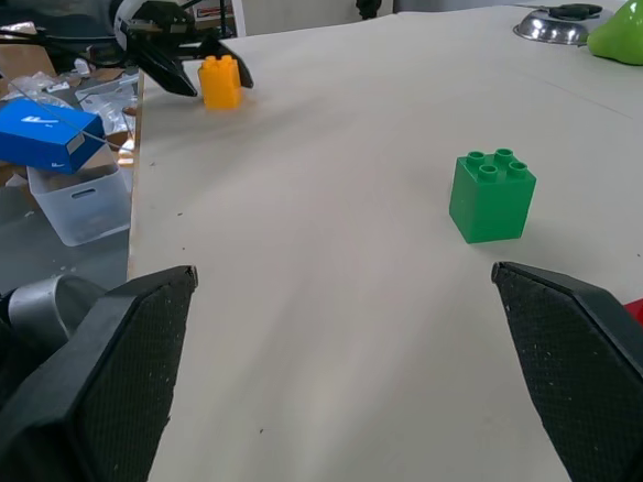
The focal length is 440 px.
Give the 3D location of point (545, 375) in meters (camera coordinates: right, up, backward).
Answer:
(0.043, -0.026, -0.081)

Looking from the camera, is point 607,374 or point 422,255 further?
point 422,255

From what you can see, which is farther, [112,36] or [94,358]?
[112,36]

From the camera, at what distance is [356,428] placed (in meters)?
0.160

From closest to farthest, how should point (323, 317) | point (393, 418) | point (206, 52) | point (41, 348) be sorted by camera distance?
point (393, 418) → point (323, 317) → point (41, 348) → point (206, 52)

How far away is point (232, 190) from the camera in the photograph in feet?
1.021

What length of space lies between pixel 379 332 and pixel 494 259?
82 mm

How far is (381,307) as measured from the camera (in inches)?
8.20

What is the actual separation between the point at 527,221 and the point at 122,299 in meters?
0.239

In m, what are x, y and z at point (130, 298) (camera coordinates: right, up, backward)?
(-0.033, -0.010, -0.076)

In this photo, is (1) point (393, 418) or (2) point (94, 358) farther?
(1) point (393, 418)

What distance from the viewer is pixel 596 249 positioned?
23.0 centimetres

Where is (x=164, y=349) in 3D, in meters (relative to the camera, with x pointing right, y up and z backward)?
(-0.030, -0.021, -0.082)

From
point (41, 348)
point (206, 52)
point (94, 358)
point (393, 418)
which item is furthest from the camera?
point (206, 52)

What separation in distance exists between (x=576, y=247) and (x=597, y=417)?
0.636ft

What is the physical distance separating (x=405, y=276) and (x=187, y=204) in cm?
16.3

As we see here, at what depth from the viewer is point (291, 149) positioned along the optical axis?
1.165ft

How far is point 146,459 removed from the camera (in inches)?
2.82

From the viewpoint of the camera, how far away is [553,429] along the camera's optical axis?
0.256 ft

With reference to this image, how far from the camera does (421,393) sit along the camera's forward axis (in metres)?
0.169

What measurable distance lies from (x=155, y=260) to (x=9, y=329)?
179mm

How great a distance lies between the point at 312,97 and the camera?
44.0 cm

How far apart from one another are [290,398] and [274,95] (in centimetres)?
35.2
